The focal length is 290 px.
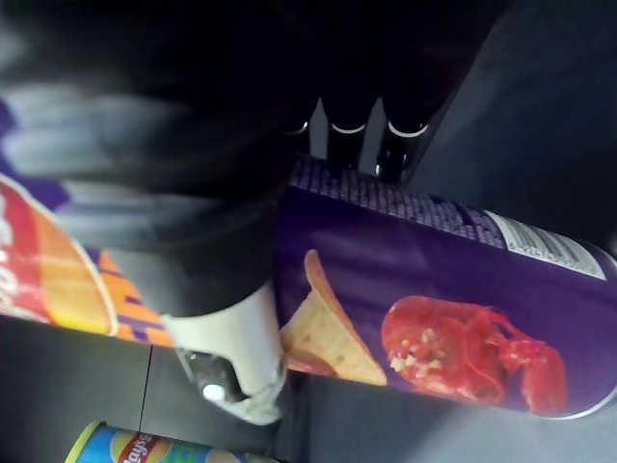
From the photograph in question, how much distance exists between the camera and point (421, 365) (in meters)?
0.090

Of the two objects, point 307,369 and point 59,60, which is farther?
point 307,369

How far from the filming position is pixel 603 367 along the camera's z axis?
0.093 metres

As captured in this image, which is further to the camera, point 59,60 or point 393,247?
point 393,247

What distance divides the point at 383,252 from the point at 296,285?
27mm

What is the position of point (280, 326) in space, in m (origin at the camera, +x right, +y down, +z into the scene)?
(-0.006, 0.024, 0.086)

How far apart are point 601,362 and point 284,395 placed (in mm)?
103

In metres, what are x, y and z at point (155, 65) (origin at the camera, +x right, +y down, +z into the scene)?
(-0.019, -0.024, 0.039)

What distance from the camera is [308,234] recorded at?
82mm

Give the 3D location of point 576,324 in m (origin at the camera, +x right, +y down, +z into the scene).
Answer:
(0.088, 0.026, 0.092)

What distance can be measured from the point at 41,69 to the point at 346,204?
70mm

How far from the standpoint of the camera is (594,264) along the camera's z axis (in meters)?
0.099

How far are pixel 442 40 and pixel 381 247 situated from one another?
0.053 m

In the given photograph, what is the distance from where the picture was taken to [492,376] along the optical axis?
0.092 metres

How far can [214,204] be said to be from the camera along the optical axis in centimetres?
5.3

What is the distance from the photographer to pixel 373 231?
8.6cm

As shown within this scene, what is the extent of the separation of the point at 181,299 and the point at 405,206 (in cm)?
7.1

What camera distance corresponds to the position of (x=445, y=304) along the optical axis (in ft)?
0.290

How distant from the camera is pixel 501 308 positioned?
0.090m
